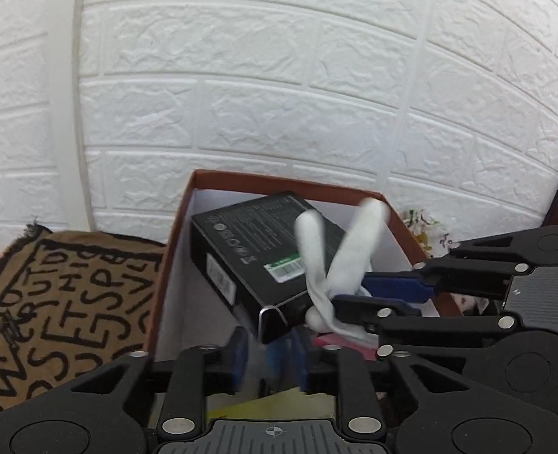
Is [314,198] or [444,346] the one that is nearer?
[444,346]

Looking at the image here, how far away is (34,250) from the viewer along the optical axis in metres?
0.288

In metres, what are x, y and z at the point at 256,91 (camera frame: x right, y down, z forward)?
(-0.020, -0.126, 0.275)

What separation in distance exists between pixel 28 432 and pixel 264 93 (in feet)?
0.958

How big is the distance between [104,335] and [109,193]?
0.160 metres

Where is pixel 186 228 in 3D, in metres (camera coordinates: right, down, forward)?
(-0.069, 0.001, 0.230)

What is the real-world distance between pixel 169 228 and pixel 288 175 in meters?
0.147

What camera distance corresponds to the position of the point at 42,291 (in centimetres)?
24.7

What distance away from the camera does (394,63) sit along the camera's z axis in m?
0.264

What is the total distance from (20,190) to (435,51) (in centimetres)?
49.3

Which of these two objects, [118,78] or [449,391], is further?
[118,78]

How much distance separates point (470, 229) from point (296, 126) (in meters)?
0.281

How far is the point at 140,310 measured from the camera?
26.2 cm

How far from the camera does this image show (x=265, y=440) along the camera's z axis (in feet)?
0.172

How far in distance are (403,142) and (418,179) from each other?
5.1cm

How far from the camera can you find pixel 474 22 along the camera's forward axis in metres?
0.234

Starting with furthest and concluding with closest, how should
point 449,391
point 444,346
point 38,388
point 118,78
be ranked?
point 118,78 > point 38,388 > point 444,346 > point 449,391

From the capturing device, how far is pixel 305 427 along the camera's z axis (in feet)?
0.187

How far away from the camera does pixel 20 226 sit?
1.047 ft

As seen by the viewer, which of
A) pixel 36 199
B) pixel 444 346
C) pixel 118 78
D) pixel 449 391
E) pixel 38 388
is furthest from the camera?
pixel 36 199

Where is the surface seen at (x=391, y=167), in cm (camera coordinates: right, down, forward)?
(12.3, -6.7, 32.8)

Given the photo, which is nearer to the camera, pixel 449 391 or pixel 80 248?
pixel 449 391

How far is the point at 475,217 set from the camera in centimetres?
37.3
